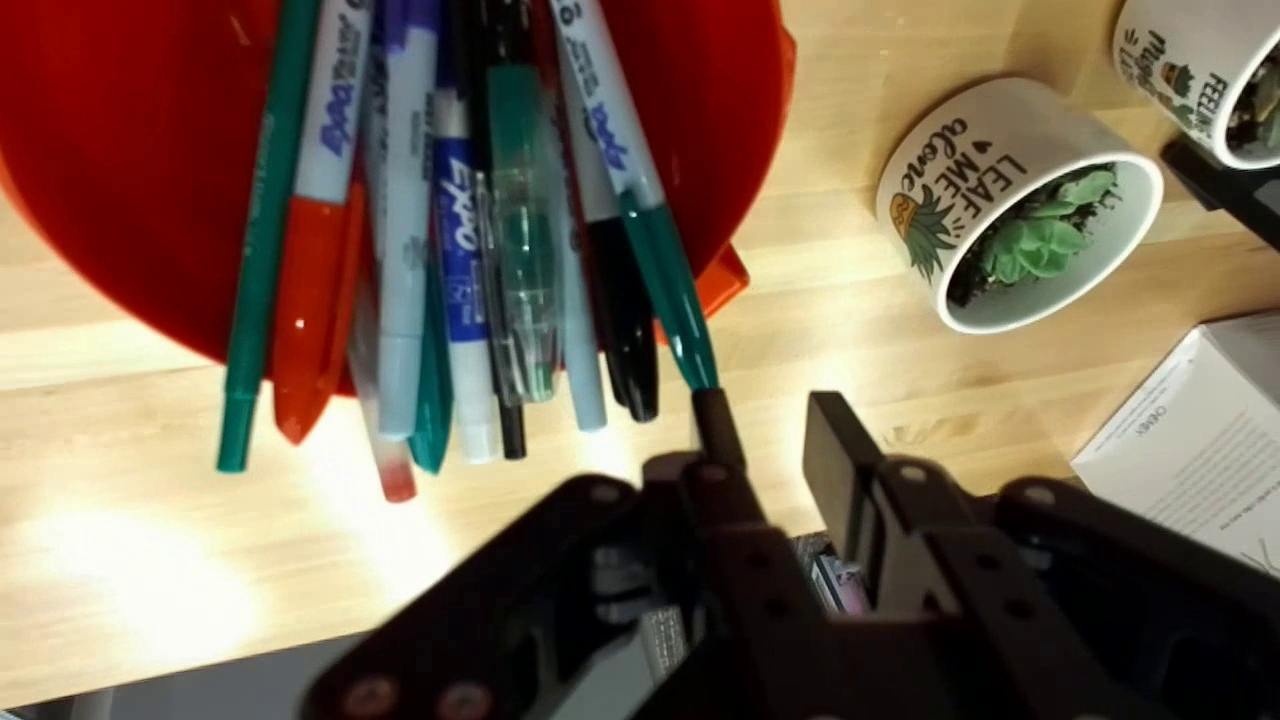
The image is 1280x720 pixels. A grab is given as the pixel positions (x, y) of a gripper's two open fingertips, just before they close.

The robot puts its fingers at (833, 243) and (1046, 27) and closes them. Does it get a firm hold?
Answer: No

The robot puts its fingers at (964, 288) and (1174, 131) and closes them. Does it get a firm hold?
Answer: No

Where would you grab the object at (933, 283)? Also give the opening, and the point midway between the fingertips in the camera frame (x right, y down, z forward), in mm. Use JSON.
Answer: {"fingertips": [[896, 277], [1109, 105]], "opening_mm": 90, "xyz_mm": [132, -60, 273]}

